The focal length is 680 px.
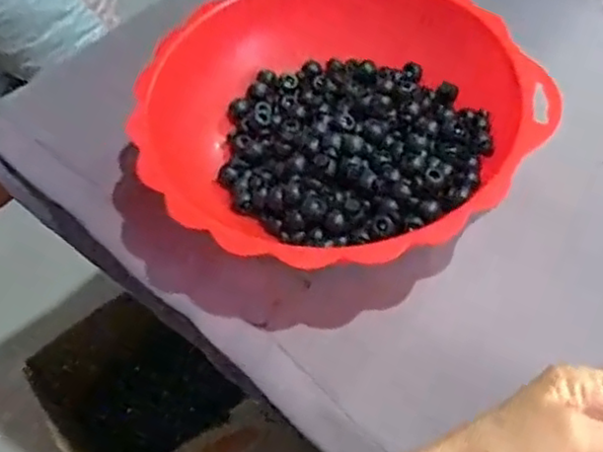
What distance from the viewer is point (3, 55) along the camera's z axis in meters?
1.288

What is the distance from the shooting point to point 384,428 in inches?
15.10

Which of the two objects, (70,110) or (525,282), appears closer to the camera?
(525,282)

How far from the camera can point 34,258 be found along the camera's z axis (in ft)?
4.283

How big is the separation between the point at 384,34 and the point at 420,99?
65 mm

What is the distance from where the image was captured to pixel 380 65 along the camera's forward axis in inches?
20.12

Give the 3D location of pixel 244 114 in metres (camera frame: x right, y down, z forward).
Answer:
(-0.039, -0.079, 0.496)

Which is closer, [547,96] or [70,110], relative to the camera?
[547,96]

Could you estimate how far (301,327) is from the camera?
1.366ft

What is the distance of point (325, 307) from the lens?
0.423 meters

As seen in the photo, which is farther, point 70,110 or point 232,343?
point 70,110

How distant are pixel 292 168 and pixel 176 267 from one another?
9.7cm

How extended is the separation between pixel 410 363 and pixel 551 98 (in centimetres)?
18.6

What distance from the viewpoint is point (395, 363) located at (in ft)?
1.320

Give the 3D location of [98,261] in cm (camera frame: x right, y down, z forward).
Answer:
(-14.4, 2.5, 51.3)

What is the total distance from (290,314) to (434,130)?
15.4 centimetres

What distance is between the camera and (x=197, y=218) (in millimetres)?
389

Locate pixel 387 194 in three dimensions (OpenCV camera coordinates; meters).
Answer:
(0.054, -0.019, 0.418)

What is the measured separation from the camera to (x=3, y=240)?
1.262 metres

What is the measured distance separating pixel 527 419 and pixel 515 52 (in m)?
0.241

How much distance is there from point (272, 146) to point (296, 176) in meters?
0.048
